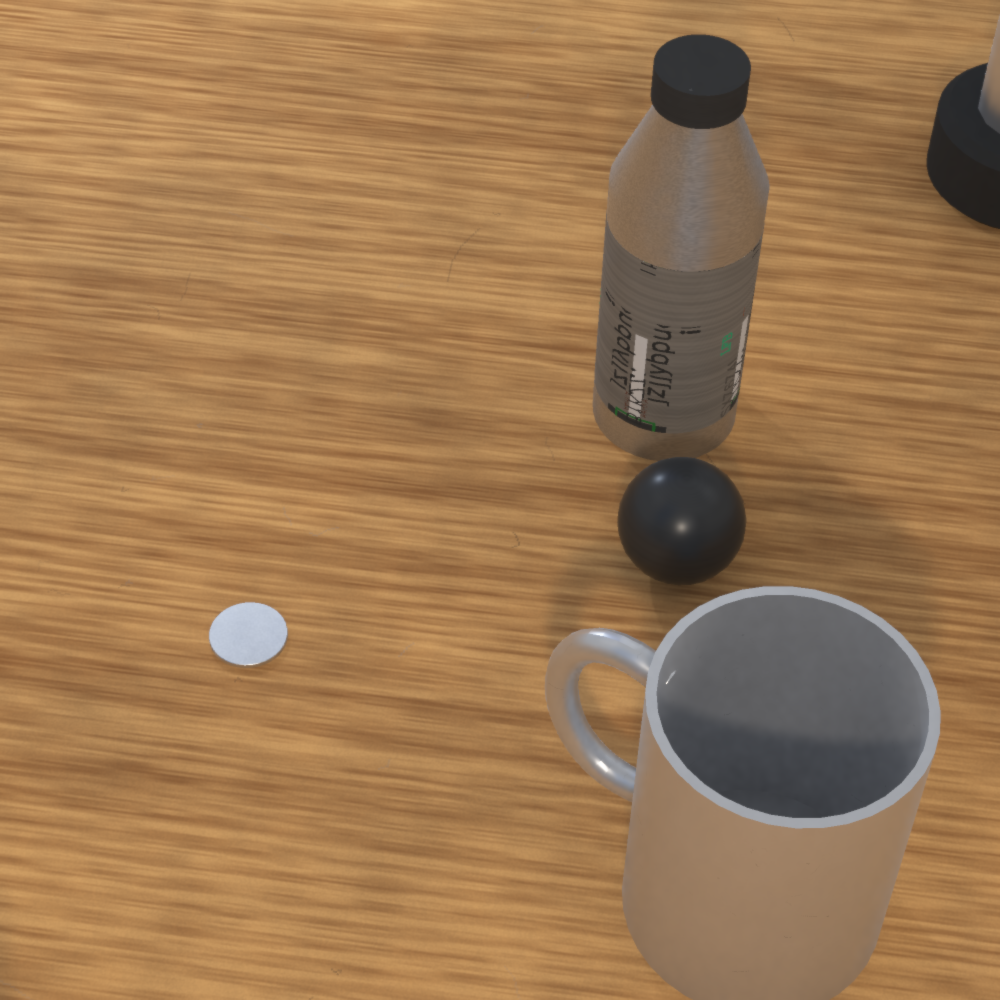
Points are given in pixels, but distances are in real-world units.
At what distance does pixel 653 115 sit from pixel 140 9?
0.335m

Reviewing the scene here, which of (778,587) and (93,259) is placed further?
(93,259)

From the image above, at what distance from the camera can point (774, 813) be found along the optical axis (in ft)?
2.190

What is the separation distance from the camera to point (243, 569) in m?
0.731

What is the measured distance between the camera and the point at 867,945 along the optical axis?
0.623m

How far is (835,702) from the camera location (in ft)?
2.056

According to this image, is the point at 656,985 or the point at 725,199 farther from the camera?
the point at 725,199

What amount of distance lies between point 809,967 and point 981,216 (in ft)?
1.155

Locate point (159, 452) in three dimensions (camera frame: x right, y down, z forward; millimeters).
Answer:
(-120, -17, 765)

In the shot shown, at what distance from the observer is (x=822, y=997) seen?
62.7cm

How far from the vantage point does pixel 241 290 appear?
0.819 metres

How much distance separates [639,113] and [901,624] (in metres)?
0.273

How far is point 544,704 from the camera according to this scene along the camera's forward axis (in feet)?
2.288

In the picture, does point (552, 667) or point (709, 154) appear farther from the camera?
point (709, 154)

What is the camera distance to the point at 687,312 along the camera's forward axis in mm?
710

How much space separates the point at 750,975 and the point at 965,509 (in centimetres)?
21.6

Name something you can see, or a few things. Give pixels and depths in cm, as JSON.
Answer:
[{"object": "coin", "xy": [248, 635], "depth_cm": 71.1}, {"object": "mug", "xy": [771, 744], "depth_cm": 65.3}]

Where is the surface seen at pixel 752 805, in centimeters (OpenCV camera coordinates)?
(7.8, 9.5, 66.9)
